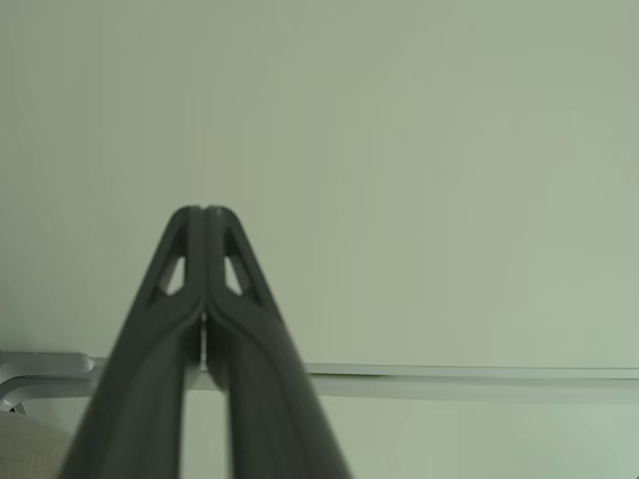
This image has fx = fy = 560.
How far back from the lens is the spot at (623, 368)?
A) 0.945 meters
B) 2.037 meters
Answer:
A
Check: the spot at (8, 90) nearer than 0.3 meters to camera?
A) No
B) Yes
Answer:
A
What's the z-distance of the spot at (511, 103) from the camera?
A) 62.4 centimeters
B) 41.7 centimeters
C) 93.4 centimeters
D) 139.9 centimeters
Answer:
A
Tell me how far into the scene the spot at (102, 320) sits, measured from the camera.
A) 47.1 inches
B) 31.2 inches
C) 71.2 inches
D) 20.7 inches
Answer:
B
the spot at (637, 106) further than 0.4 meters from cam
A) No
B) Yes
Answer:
B
